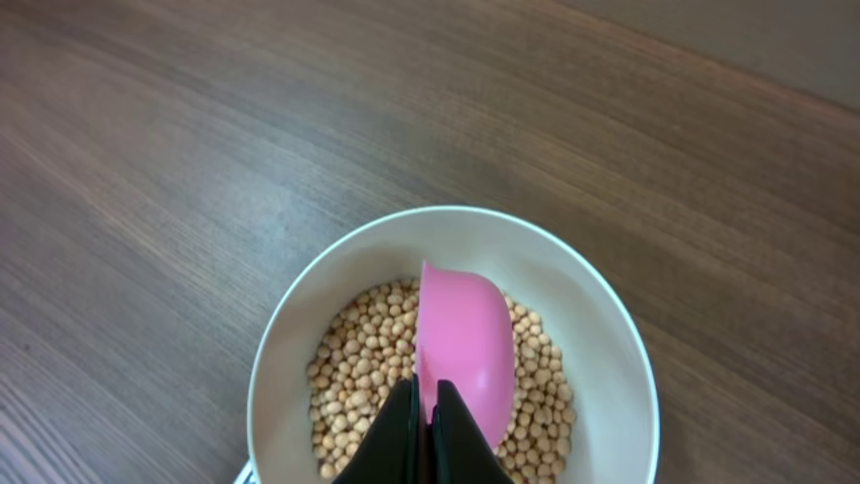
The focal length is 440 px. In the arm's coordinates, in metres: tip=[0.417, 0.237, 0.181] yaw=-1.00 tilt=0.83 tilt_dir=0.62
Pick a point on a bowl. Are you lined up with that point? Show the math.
Bowl: pixel (470, 239)
Where the gripper would land if lowered straight down: (441, 417)
Gap right in the picture ≈ 0.017 m
Gap up in the picture ≈ 0.084 m
Picture right, in the arm's axes = (cos(yaw), sin(yaw)) = (cos(-1.00), sin(-1.00)) = (0.540, -0.841)
Picture up, in the arm's axes = (-sin(yaw), cos(yaw)) = (0.841, 0.540)
Move = gap right × picture right + gap up × picture up = 0.017 × (0.540, -0.841) + 0.084 × (0.841, 0.540) = (0.080, 0.031) m
New position = tip + move = (0.417, 0.237) + (0.080, 0.031) = (0.497, 0.268) m
Length of the move = √(0.080² + 0.031²) = 0.086 m
Lined up (within 0.02 m)? 0.086 ≥ 0.02, so no
